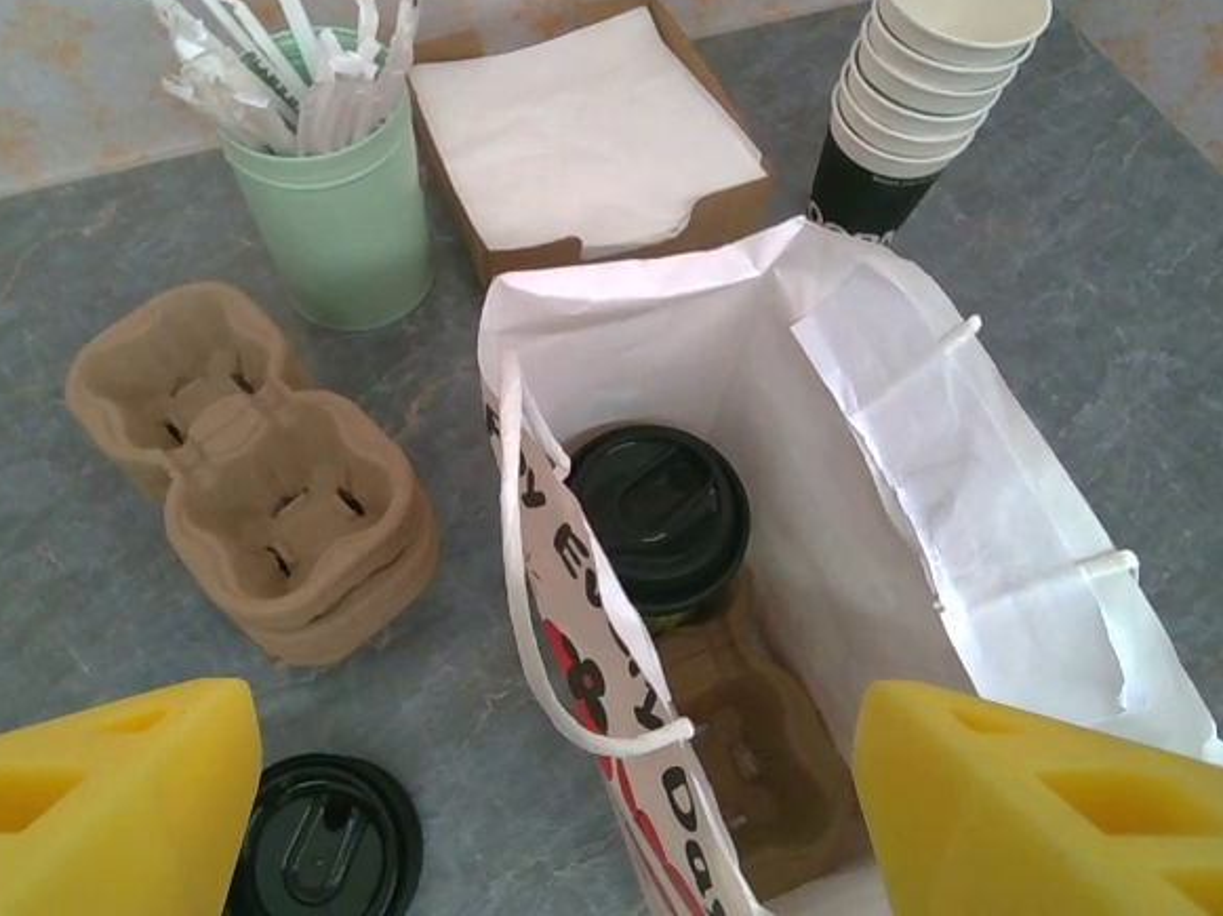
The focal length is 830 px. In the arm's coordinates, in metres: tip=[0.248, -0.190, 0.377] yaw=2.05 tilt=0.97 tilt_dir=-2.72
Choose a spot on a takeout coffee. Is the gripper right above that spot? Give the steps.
Takeout coffee: pixel (662, 516)
Going straight down, the gripper lands at: (516, 840)
Offset right in the picture ≈ 0.060 m
Offset up in the picture ≈ 0.120 m
Picture right, in the arm's axes = (cos(yaw), sin(yaw)) = (cos(2.05), sin(2.05)) = (-0.461, 0.887)
Picture up, in the arm's axes = (-sin(yaw), cos(yaw)) = (-0.887, -0.461)
Move = offset right · picture right + offset up · picture up = 0.060 · (-0.461, 0.887) + 0.120 · (-0.887, -0.461) = (-0.134, -0.002) m
Target = tip + move = (0.248, -0.190) + (-0.134, -0.002) = (0.114, -0.192) m
Length of the move = √((-0.134)² + (-0.002)²) = 0.134 m
Lined up (within 0.02 m)? 0.134 ≥ 0.02, so no
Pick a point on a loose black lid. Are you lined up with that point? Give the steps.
Loose black lid: pixel (323, 843)
Going straight down, the gripper lands at: (516, 840)
Offset right in the picture ≈ -0.088 m
Offset up in the picture ≈ -0.003 m
Picture right, in the arm's axes = (cos(yaw), sin(yaw)) = (cos(2.05), sin(2.05)) = (-0.461, 0.887)
Picture up, in the arm's axes = (-sin(yaw), cos(yaw)) = (-0.887, -0.461)
Move = offset right · picture right + offset up · picture up = -0.088 · (-0.461, 0.887) + (-0.003) · (-0.887, -0.461) = (0.043, -0.077) m
Target = tip + move = (0.248, -0.190) + (0.043, -0.077) = (0.291, -0.267) m
Length of the move = √(0.043² + (-0.077)²) = 0.088 m
Lined up (within 0.02 m)? 0.088 ≥ 0.02, so no
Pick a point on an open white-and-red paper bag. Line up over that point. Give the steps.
Open white-and-red paper bag: pixel (868, 430)
Going straight down, the gripper lands at: (516, 840)
Offset right in the picture ≈ 0.117 m
Offset up in the picture ≈ 0.117 m
Picture right, in the arm's axes = (cos(yaw), sin(yaw)) = (cos(2.05), sin(2.05)) = (-0.461, 0.887)
Picture up, in the arm's axes = (-sin(yaw), cos(yaw)) = (-0.887, -0.461)
Move = offset right · picture right + offset up · picture up = 0.117 · (-0.461, 0.887) + 0.117 · (-0.887, -0.461) = (-0.158, 0.050) m
Target = tip + move = (0.248, -0.190) + (-0.158, 0.050) = (0.090, -0.140) m
Length of the move = √((-0.158)² + 0.050²) = 0.166 m
Lined up before moving (within 0.02 m)? 0.166 ≥ 0.02, so no
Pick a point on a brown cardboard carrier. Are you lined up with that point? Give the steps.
Brown cardboard carrier: pixel (788, 746)
Going straight down, the gripper lands at: (516, 840)
Offset right in the picture ≈ 0.133 m
Offset up in the picture ≈ 0.039 m
Picture right, in the arm's axes = (cos(yaw), sin(yaw)) = (cos(2.05), sin(2.05)) = (-0.461, 0.887)
Picture up, in the arm's axes = (-sin(yaw), cos(yaw)) = (-0.887, -0.461)
Move = offset right · picture right + offset up · picture up = 0.133 · (-0.461, 0.887) + 0.039 · (-0.887, -0.461) = (-0.096, 0.100) m
Target = tip + move = (0.248, -0.190) + (-0.096, 0.100) = (0.152, -0.090) m
Length of the move = √((-0.096)² + 0.100²) = 0.139 m
Lined up (within 0.02 m)? 0.139 ≥ 0.02, so no
